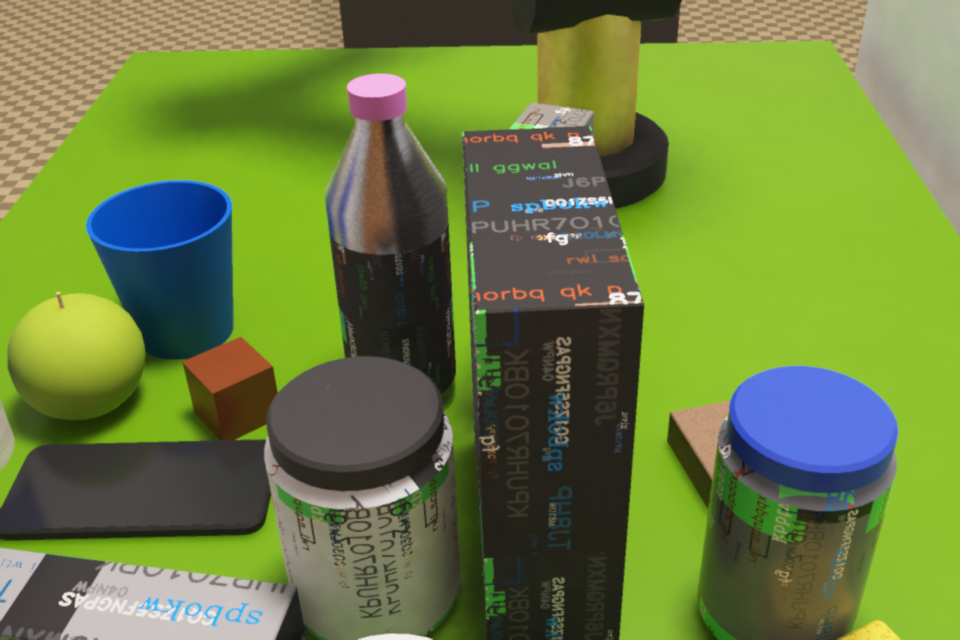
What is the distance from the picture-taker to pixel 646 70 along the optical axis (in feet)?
3.524

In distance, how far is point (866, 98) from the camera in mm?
1005

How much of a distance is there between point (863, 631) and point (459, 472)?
0.230 m

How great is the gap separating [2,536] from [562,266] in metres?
0.356

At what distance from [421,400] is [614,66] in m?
0.424

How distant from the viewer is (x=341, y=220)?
1.862 ft

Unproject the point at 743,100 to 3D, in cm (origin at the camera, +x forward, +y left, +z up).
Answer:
(100.9, -24.9, 20.8)

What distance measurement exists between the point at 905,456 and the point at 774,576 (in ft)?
0.635

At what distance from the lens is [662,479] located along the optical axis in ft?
1.958

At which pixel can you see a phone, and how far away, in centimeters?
(138, 490), 58.9 centimeters

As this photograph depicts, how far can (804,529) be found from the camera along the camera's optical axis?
0.435 metres

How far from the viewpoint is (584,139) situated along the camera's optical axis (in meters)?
0.499

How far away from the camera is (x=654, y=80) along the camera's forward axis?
1.053 m

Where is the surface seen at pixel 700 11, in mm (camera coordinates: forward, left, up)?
(3349, -693, 969)

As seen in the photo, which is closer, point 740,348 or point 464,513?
point 464,513

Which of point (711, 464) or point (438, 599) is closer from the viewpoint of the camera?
point (438, 599)

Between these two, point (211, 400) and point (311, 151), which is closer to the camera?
point (211, 400)

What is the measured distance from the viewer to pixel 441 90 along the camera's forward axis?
1.048 metres

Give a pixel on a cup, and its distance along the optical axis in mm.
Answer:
(171, 277), 653 mm
